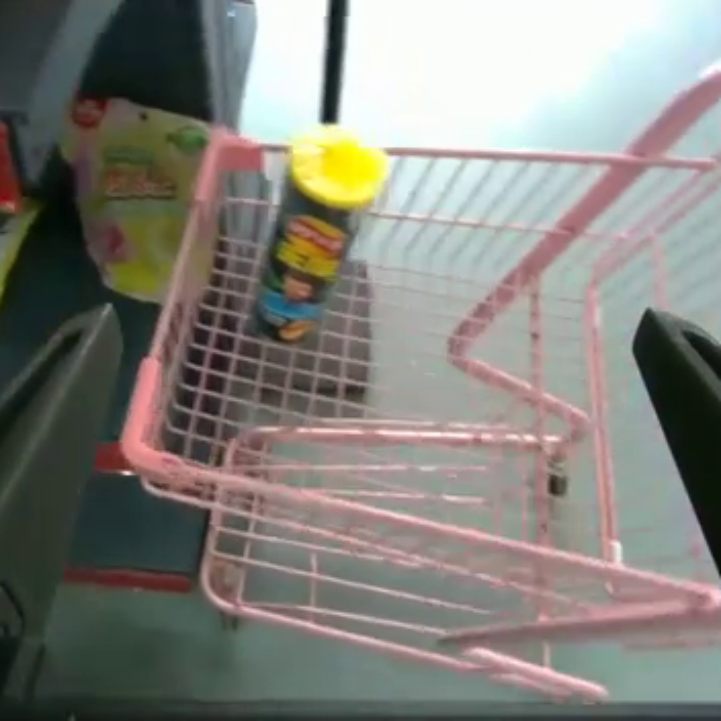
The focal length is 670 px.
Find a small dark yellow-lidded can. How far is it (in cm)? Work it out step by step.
Position in the image: (336, 166)
Edge pixels: (277, 219), (347, 252)
Span in pixels = √((347 - 277)² + (252 - 219)²) = 77 px
Actual span ≈ 5.7 cm
Distance = focal length · actual span / span in pixels = 670 · 5.7 / 77 = 49.6 cm
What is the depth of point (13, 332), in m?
0.71
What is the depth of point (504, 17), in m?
1.89
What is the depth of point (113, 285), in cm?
72.9
